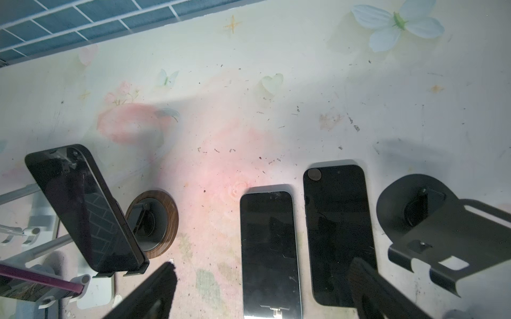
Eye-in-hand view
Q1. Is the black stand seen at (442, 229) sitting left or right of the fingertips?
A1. Right

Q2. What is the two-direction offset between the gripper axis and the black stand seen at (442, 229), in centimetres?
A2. Right by 15 centimetres, then down by 2 centimetres

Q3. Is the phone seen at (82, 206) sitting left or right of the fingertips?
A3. Left

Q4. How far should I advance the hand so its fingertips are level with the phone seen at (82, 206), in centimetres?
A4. ~9 centimetres

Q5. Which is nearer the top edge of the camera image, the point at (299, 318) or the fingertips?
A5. The fingertips

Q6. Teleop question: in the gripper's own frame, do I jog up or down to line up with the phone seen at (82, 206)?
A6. Down

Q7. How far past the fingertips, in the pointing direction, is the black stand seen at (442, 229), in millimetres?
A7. ~46 millimetres

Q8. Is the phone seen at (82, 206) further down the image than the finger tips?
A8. No

